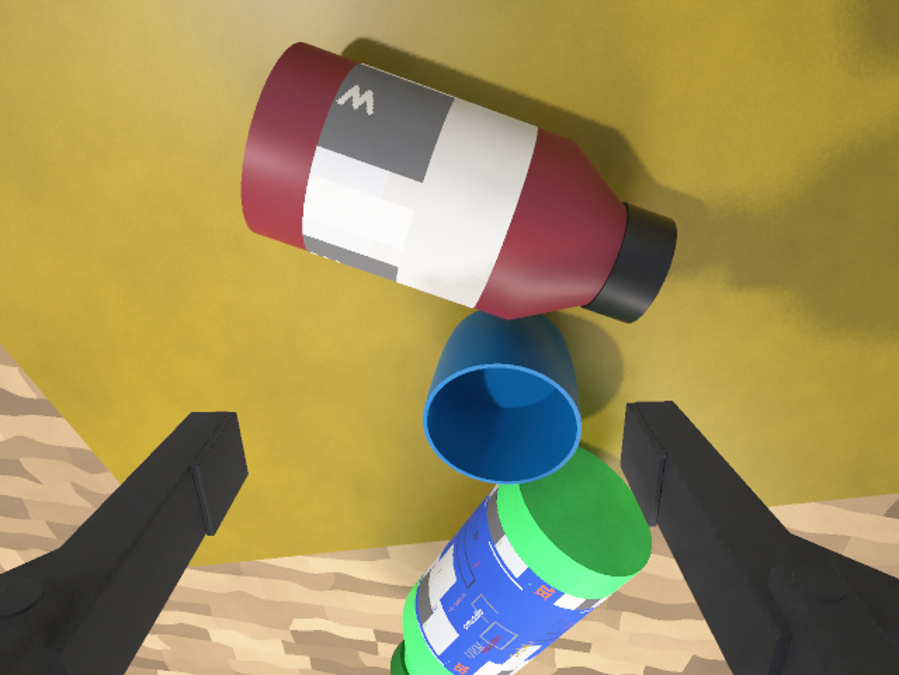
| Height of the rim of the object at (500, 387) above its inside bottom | 3.5 cm |
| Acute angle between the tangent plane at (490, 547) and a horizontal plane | 59 deg |
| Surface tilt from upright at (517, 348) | 1 deg |
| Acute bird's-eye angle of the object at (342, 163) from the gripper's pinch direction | 19 deg |
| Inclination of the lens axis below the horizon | 56 deg |
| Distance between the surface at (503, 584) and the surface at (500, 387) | 6.8 cm |
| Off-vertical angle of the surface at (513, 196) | 55 deg |
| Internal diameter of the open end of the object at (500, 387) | 4.6 cm |
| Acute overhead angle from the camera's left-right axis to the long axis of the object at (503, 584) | 64 deg |
